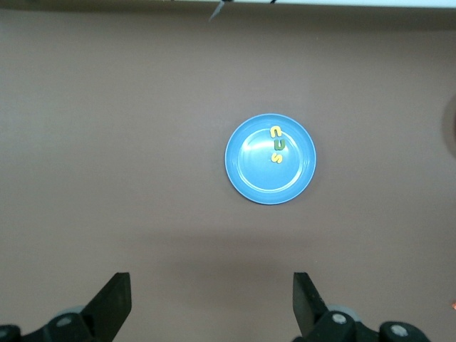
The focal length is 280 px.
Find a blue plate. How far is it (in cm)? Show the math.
Pixel: (269, 153)
Edge pixels: (238, 191), (302, 127)
Apparent size = sqrt((302 - 238)^2 + (191 - 127)^2) = 91 px
True size ≈ 19.6 cm
Distance = focal length * true size / apparent size = 280 * 19.6 / 91 = 60.3 cm
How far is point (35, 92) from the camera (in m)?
0.64
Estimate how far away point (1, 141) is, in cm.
64.5
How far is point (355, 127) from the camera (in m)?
0.62
